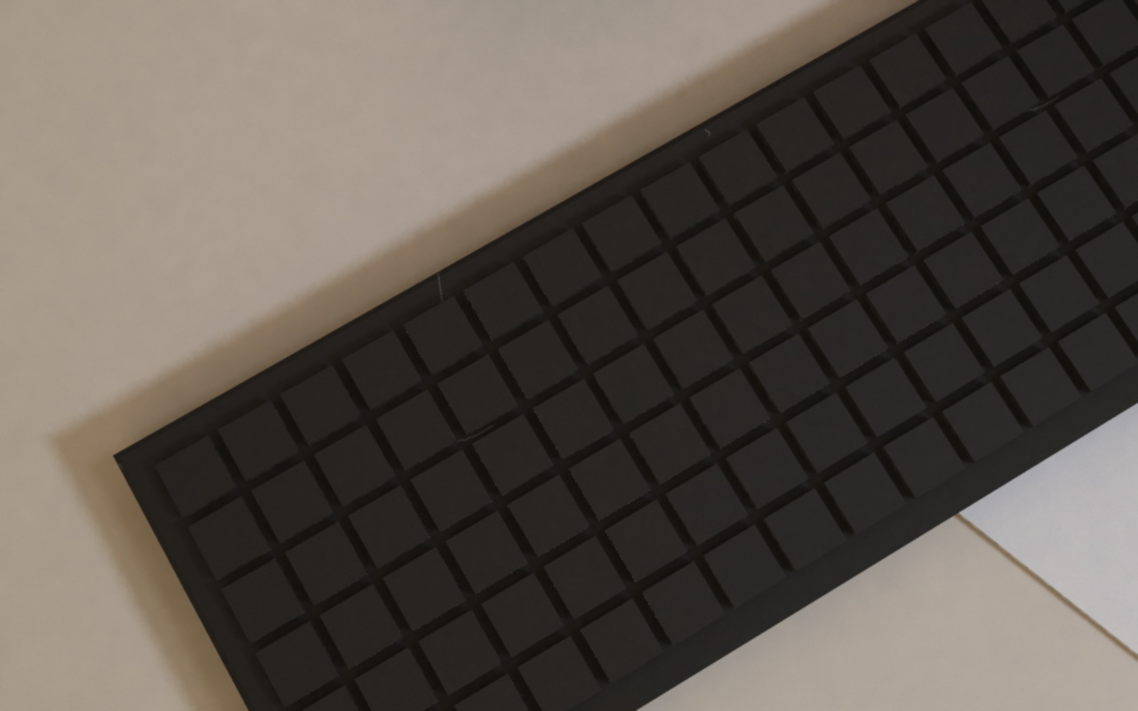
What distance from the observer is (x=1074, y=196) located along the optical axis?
386 mm

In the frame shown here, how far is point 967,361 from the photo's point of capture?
37.7 centimetres

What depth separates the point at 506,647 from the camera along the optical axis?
36.1 centimetres

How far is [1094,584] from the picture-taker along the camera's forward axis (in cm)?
38.2

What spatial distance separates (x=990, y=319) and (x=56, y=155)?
0.272 m

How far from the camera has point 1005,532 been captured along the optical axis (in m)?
0.385

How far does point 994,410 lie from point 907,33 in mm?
112

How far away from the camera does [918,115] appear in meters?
0.390

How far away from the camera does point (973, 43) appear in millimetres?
395

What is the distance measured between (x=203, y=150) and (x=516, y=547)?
0.151 metres

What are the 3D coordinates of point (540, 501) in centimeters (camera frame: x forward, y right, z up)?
(36.8, -0.8, -3.9)

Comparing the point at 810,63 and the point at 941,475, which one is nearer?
the point at 941,475

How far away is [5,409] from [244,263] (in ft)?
0.257

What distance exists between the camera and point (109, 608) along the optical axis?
1.250 ft

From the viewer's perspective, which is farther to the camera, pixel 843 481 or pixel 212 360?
pixel 212 360

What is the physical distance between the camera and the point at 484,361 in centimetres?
37.6

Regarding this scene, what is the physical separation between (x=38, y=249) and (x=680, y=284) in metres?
0.186

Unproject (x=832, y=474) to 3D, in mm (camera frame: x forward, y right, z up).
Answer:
(374, 71, -32)

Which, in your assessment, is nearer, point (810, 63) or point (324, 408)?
point (324, 408)

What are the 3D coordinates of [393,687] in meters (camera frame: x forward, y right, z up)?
(0.359, -0.046, -0.086)

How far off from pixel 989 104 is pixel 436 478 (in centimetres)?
18.7
